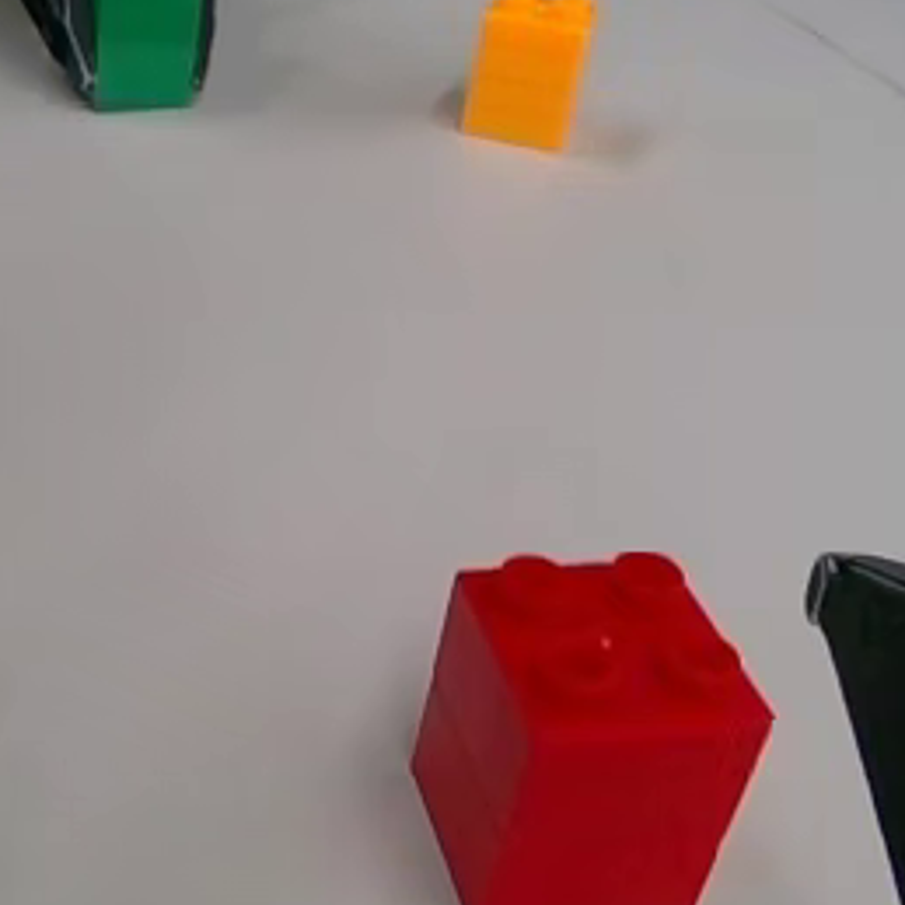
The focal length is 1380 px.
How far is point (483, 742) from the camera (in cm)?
17.4
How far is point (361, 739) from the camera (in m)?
0.21
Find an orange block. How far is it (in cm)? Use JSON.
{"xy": [522, 103], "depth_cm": 40.4}
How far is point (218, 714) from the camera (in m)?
0.21
